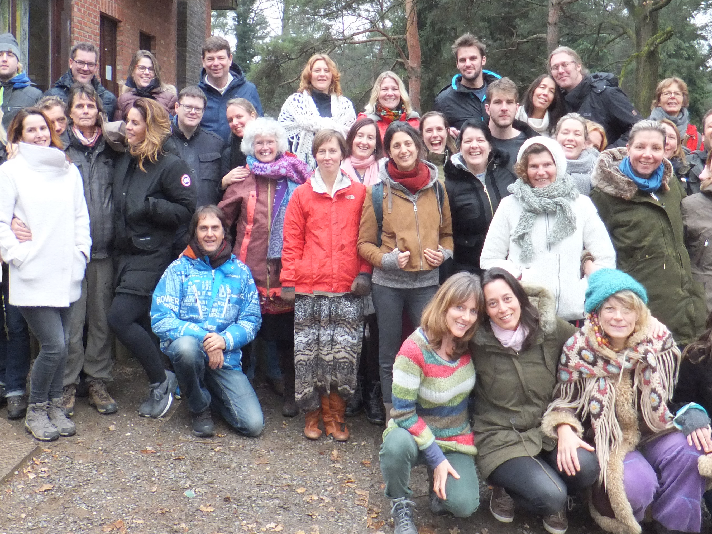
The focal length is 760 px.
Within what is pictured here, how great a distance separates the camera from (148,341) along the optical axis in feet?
16.6

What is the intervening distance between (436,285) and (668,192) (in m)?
1.46

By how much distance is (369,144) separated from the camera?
5107 mm

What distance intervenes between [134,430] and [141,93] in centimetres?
269

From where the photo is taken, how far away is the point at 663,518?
3.67 meters

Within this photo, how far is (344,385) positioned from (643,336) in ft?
6.25

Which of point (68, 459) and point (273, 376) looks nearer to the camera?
point (68, 459)

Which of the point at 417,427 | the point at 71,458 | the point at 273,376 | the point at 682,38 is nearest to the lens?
the point at 417,427

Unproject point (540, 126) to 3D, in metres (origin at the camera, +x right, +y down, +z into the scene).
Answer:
(1.36, -1.03, 5.53)

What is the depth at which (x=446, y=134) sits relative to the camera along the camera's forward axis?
16.6ft

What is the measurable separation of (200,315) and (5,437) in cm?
133

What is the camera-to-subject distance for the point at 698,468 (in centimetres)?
358

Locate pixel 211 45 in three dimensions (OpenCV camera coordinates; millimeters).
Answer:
(-1150, -1762, 6003)

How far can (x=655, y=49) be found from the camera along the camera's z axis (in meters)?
10.8

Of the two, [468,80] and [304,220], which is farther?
[468,80]

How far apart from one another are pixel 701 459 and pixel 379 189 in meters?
2.35

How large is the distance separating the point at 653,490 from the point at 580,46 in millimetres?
15965

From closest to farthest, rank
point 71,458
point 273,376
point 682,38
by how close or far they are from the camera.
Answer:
point 71,458 → point 273,376 → point 682,38

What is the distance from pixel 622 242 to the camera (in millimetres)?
4373

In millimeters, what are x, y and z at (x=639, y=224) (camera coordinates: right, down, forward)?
(1607, -244, 4289)

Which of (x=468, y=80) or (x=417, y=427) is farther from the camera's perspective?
(x=468, y=80)

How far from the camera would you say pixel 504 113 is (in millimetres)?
5010

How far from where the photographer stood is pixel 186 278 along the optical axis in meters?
4.89
